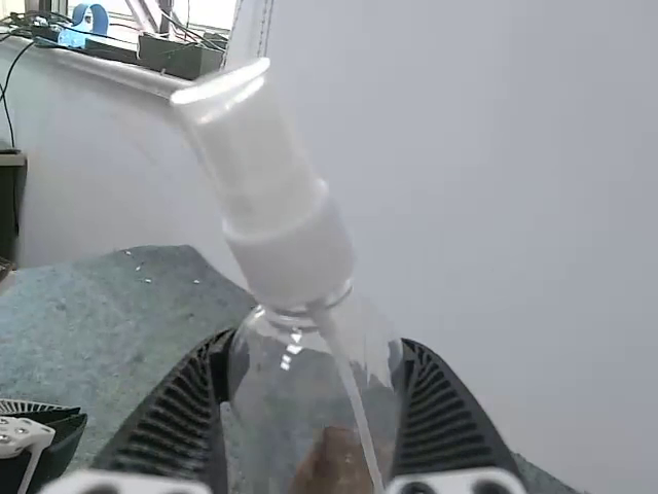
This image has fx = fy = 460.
> Report the depth value at point (450, 225). Use cm. A rough figure will do.
50 centimetres
> Is point (381, 63) out past 100 centimetres from the camera? Return a boolean.
false
> From point (450, 225), how far is point (475, 291) in cm? A rough figure will do.
8 centimetres
> What depth would a depth sensor at the camera report for point (83, 279) in cm? A rough figure will do.
66 centimetres
> What is the Euclidean distance between point (381, 63) and point (31, 237) in cm? A rough figure will do.
118 centimetres
> Please determine how far apart point (368, 112) and point (83, 279) are. Use cm. A rough figure will do.
46 centimetres
> Point (475, 291) is how far from the camera in cm? A rough figure will do.
50 centimetres
> Which one is closer up, point (31, 237) or point (460, 349)?
point (460, 349)
